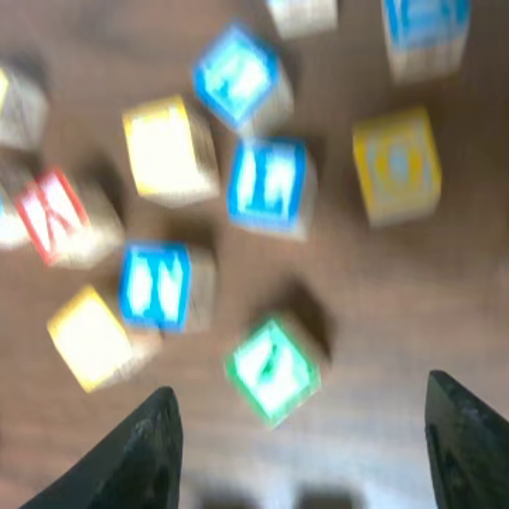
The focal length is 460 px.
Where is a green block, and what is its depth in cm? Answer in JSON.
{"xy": [272, 371], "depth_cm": 18.1}
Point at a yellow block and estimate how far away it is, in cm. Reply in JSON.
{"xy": [398, 167], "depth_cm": 17.8}
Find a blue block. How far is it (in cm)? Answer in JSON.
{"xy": [267, 184], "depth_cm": 18.9}
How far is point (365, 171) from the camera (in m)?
0.18
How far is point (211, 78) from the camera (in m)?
0.20
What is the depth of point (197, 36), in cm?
23.7
